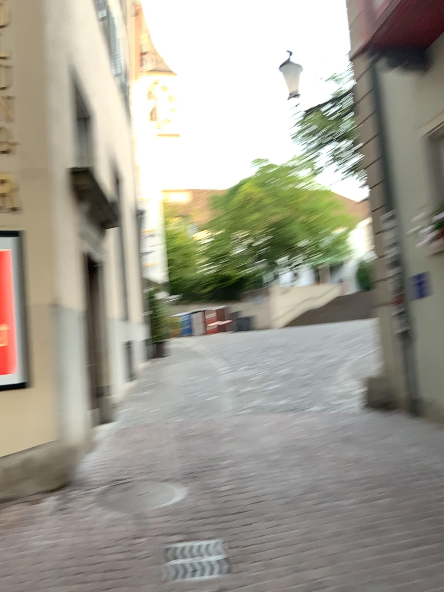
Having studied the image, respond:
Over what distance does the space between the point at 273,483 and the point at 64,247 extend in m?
2.91

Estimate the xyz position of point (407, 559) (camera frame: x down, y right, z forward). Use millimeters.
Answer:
(1552, 1077, 2904)

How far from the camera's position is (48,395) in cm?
473

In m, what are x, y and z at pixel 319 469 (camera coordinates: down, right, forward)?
(1.58, 0.87, 4.48)

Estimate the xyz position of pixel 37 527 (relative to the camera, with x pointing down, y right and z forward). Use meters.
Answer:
(1.73, -1.38, 3.70)

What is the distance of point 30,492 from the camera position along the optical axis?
14.2 feet

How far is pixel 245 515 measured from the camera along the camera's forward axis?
3727 mm

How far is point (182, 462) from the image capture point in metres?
4.95

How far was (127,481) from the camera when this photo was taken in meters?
4.54

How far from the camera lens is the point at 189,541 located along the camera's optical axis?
11.2 ft

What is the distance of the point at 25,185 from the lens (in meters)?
4.78

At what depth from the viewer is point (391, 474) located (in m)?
4.22

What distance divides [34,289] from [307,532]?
3180mm

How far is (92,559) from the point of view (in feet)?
10.5
